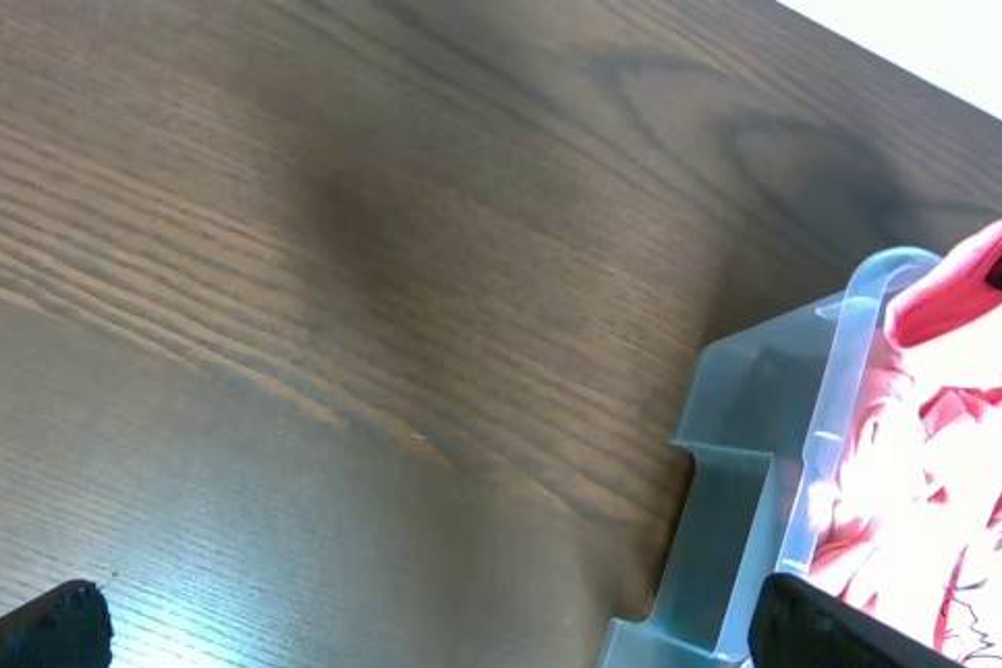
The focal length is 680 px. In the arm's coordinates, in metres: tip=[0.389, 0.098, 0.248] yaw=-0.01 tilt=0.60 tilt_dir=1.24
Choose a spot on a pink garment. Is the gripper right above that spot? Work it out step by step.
Pink garment: at (957, 459)
Going straight down, the gripper lands at: (305, 496)
Error right in the picture: about 0.238 m
Error up in the picture: about 0.021 m
Picture right, in the arm's axes = (cos(yaw), sin(yaw)) = (cos(-0.01), sin(-0.01)) = (1.000, -0.010)
Picture up, in the arm's axes = (-sin(yaw), cos(yaw)) = (0.010, 1.000)
Move = error right * picture right + error up * picture up = 0.238 * (1.000, -0.010) + 0.021 * (0.010, 1.000) = (0.238, 0.019) m
Goal = tip + move = (0.389, 0.098) + (0.238, 0.019) = (0.627, 0.117) m
Length of the move = sqrt(0.238^2 + 0.019^2) = 0.239 m
Lined up (within 0.02 m)? 0.239 >= 0.02, so no
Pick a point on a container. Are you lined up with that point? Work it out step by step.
Container: at (776, 376)
Going straight down, the gripper lands at: (305, 496)
Error right in the picture: about 0.219 m
Error up in the picture: about 0.060 m
Picture right, in the arm's axes = (cos(yaw), sin(yaw)) = (cos(-0.01), sin(-0.01)) = (1.000, -0.010)
Picture up, in the arm's axes = (-sin(yaw), cos(yaw)) = (0.010, 1.000)
Move = error right * picture right + error up * picture up = 0.219 * (1.000, -0.010) + 0.060 * (0.010, 1.000) = (0.220, 0.058) m
Goal = tip + move = (0.389, 0.098) + (0.220, 0.058) = (0.609, 0.156) m
Length of the move = sqrt(0.220^2 + 0.058^2) = 0.228 m
Lined up (within 0.02 m)? 0.228 >= 0.02, so no
